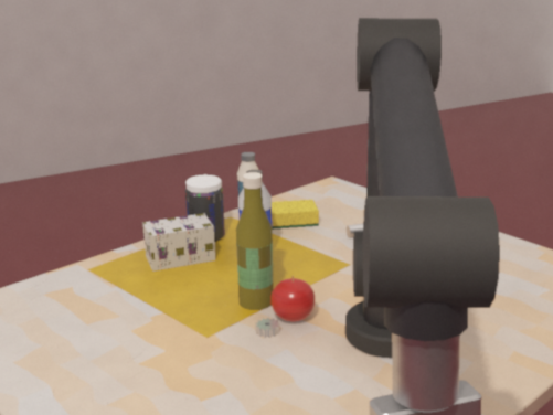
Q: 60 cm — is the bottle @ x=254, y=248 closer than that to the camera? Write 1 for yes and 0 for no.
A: 0
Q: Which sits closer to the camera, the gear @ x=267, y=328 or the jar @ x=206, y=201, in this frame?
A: The gear.
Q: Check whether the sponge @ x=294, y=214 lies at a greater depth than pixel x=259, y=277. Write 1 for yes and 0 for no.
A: 1
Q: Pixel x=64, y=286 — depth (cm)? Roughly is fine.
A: 134 cm.
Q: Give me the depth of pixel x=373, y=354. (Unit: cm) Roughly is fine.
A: 110 cm.
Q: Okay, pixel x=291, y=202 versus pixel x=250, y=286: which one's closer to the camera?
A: Pixel x=250, y=286.
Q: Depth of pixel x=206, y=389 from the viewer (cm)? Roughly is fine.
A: 104 cm.
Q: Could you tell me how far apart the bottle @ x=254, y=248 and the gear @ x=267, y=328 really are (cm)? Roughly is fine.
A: 13 cm.
